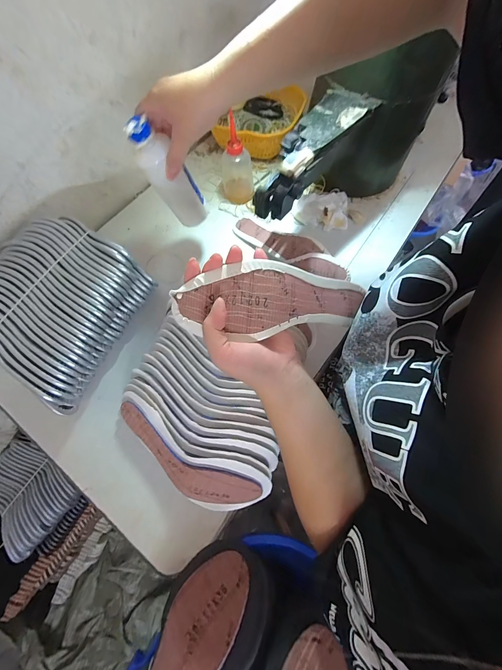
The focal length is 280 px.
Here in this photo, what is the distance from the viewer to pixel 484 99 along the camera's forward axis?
23.0cm

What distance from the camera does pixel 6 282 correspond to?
36.2cm

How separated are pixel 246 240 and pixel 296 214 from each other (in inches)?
4.91

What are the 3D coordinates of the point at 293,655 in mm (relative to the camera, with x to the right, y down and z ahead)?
(43, 326, 316)

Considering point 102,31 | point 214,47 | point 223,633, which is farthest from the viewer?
point 214,47

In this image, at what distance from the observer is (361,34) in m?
0.245

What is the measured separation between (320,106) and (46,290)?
1.616 feet

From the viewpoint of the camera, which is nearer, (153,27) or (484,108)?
(484,108)

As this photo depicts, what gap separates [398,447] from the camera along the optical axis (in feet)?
0.733

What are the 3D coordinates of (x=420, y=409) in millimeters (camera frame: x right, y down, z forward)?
(128, 54, 225)

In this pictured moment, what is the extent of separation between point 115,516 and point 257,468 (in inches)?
8.00

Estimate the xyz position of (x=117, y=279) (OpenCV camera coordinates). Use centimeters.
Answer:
(-18.7, -8.1, 38.6)

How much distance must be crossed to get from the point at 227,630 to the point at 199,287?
0.362m

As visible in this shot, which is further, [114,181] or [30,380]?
[114,181]

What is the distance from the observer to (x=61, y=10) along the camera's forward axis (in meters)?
0.338

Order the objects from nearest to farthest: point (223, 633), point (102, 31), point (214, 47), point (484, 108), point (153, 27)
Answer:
point (484, 108) → point (223, 633) → point (102, 31) → point (153, 27) → point (214, 47)

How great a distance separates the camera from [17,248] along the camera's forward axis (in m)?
0.383

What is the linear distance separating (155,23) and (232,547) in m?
0.809

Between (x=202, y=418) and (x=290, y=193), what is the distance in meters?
0.334

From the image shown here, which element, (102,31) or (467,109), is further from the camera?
(102,31)

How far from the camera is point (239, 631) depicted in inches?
12.75

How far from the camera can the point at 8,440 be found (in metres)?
0.681

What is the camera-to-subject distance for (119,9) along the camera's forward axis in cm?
38.8
